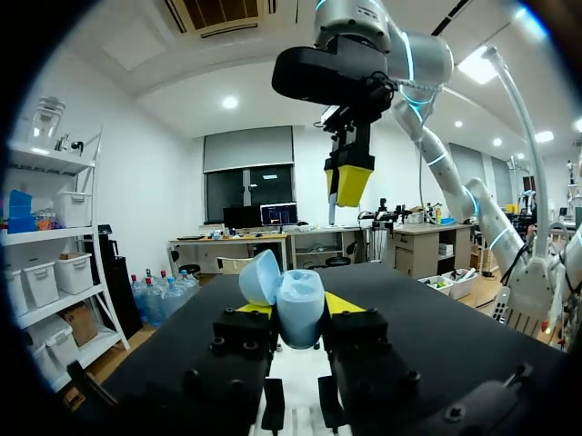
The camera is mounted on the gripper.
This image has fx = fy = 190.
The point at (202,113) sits 2035 millimetres from the camera.
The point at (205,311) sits 392 millimetres from the camera.
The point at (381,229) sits 2197 millimetres from the camera.
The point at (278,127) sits 2858 millimetres from the camera.
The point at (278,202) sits 2952 millimetres from the camera.
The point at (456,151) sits 2881 millimetres from the camera.
